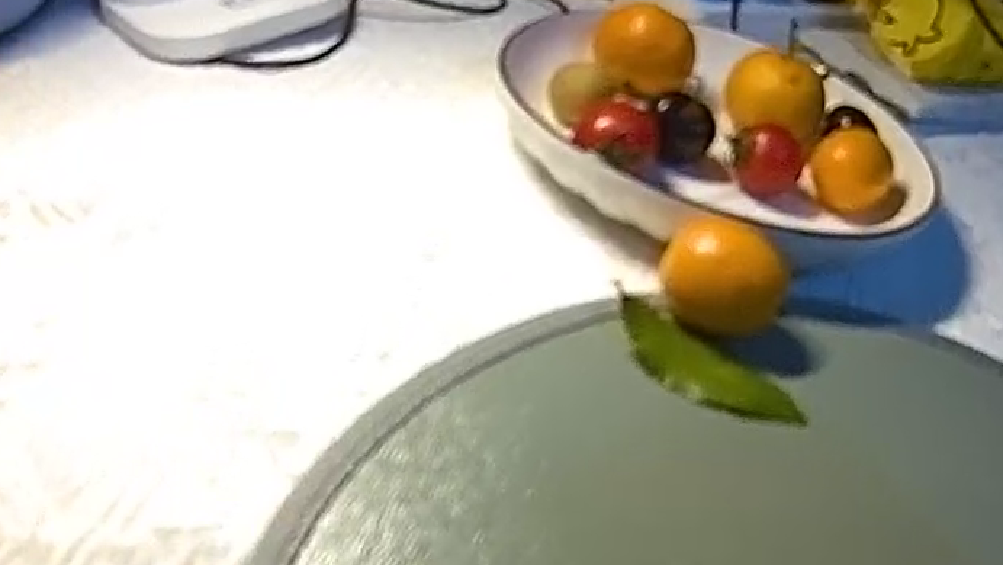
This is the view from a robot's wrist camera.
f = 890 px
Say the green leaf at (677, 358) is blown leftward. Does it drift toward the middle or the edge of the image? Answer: the middle
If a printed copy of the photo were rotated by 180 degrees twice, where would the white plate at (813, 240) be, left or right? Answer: right
